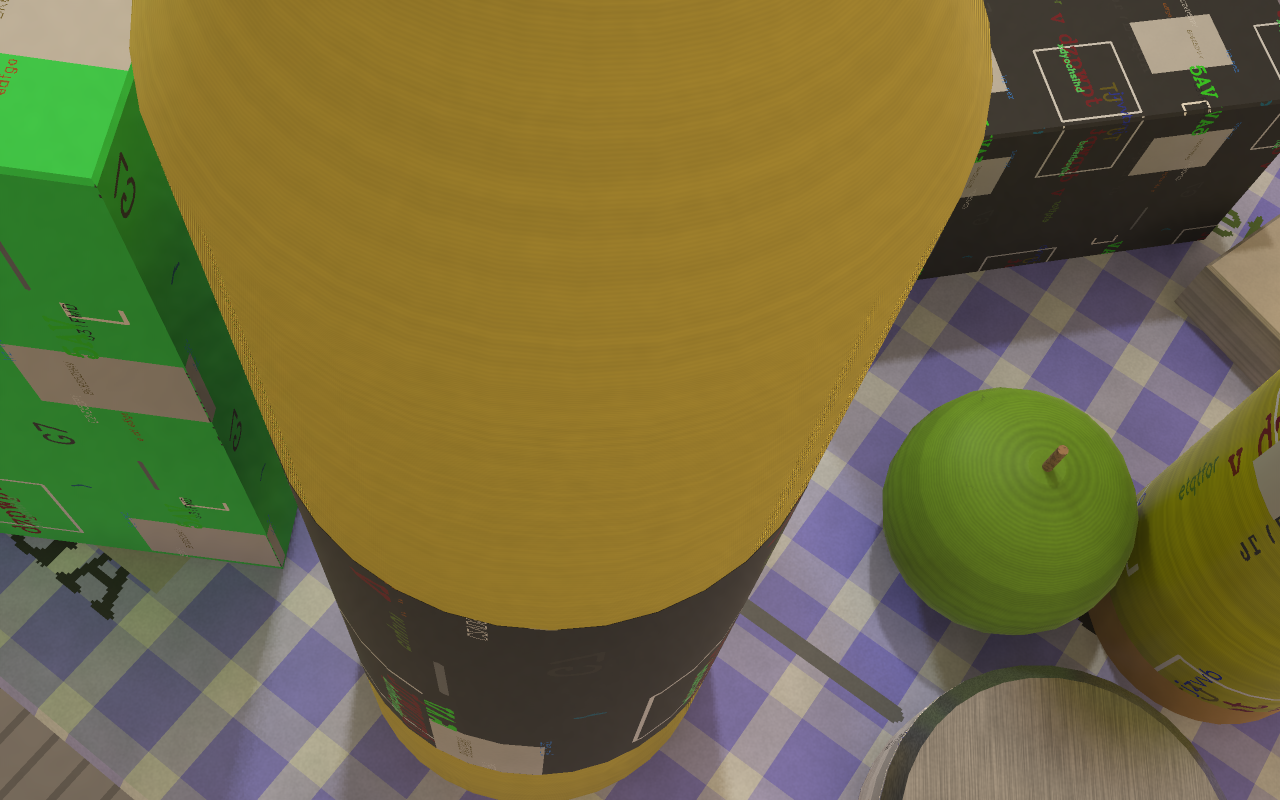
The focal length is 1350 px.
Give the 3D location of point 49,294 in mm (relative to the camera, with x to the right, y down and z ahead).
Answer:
(-98, -18, 223)

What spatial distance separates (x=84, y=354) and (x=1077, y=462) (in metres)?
0.218

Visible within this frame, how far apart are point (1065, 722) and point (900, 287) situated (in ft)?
0.695

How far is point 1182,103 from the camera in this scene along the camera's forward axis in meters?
0.349

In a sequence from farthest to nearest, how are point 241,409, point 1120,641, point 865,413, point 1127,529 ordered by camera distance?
point 865,413 → point 1120,641 → point 1127,529 → point 241,409

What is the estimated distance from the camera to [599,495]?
0.144 metres

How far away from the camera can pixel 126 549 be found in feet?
1.140

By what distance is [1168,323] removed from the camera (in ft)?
1.326

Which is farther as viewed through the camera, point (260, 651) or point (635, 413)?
point (260, 651)

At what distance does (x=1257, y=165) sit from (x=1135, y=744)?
0.172m

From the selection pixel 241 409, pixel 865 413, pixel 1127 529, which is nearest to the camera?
pixel 241 409

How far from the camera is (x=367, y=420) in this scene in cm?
13.6

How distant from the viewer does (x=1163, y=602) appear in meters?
0.324

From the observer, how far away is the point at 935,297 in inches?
15.79

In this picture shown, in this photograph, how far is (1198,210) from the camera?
1.308ft

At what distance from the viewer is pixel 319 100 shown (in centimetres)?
10.9

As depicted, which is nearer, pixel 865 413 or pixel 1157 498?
pixel 1157 498

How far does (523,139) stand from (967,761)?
242 mm

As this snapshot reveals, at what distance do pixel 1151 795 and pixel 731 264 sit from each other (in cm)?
24.3

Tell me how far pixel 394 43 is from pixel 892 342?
1.000ft

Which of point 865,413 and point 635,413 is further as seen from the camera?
point 865,413

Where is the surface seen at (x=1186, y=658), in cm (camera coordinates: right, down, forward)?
(13.3, 6.3, 32.7)

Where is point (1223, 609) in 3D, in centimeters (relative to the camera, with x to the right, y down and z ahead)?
(13.2, 4.7, 30.4)
